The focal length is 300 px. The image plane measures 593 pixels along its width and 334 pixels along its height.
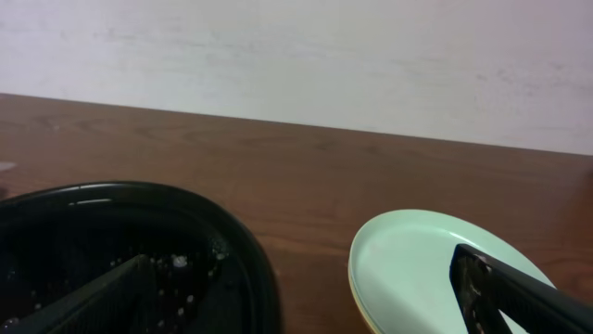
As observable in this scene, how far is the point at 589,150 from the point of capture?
0.591 metres

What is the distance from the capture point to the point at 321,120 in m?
0.608

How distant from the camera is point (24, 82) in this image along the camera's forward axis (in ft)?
2.046

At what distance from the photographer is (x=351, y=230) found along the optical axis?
1.182 ft

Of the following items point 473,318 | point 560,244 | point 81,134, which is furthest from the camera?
point 81,134

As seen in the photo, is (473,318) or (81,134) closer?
(473,318)

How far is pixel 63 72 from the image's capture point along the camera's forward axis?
1.982 feet

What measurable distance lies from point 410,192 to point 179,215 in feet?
1.044

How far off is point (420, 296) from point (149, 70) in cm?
59.0

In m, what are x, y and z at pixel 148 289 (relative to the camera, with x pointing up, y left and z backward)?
(-0.039, 0.045, -0.093)

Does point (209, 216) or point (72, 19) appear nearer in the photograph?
point (209, 216)

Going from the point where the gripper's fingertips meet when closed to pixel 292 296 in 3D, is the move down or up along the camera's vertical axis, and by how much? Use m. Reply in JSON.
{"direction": "down", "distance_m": 0.086}

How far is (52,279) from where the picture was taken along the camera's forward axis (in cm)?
26.8

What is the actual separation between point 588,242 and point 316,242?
351mm

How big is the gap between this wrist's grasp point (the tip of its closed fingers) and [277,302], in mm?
185

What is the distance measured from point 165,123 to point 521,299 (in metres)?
0.595

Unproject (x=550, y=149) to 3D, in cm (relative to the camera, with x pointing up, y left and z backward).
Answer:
(3.2, -51.8, -60.0)

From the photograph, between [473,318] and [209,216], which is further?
[209,216]

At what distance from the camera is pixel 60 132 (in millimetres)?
508

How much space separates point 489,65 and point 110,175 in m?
0.643

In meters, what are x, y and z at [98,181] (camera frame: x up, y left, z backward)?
(-0.021, 0.262, -0.401)

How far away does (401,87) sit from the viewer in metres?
0.565

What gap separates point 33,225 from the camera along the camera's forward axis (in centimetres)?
31.7

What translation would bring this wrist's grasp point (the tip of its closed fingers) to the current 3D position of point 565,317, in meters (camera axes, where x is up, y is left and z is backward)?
(0.006, -0.051, 0.039)

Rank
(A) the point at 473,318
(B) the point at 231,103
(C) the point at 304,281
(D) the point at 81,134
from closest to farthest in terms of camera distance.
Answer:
1. (A) the point at 473,318
2. (C) the point at 304,281
3. (D) the point at 81,134
4. (B) the point at 231,103

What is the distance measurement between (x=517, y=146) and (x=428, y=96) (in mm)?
220

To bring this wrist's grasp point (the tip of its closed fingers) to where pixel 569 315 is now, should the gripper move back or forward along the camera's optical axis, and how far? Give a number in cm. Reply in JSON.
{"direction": "back", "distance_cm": 3.9}
